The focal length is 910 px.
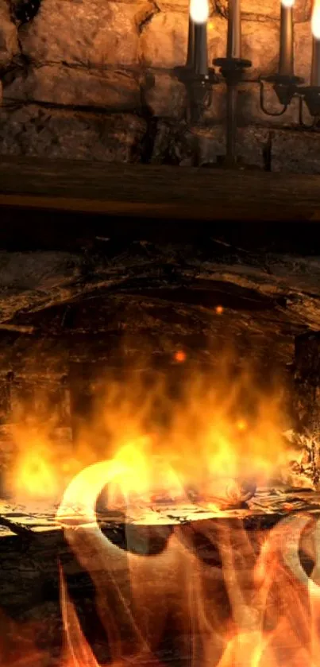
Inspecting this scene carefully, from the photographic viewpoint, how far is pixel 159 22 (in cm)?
250

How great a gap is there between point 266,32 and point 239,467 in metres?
1.69

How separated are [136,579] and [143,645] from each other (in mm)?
465

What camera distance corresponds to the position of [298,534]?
3082mm

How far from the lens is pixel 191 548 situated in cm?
295

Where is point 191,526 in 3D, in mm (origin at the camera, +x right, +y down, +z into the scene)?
(110, 666, 3133)

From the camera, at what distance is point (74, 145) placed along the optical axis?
2426mm

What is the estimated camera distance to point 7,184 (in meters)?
2.10

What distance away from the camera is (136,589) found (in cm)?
259

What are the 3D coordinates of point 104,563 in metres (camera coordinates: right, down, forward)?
(-0.17, 0.71, 2.79)

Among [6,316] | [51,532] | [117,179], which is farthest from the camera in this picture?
[51,532]

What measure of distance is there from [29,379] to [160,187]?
1.39m

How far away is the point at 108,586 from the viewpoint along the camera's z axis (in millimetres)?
2594

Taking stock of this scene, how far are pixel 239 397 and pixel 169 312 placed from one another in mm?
476

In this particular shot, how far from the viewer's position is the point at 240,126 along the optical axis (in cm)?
259

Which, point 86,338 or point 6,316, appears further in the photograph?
point 86,338

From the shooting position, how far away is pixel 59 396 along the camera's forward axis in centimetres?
346

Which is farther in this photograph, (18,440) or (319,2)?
(18,440)

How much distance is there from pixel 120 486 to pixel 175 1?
69.9 inches

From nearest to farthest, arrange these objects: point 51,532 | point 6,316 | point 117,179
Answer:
point 117,179, point 6,316, point 51,532

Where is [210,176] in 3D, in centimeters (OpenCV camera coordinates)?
(12, -38, 221)

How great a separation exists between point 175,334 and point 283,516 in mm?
779

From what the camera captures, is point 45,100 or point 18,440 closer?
point 45,100
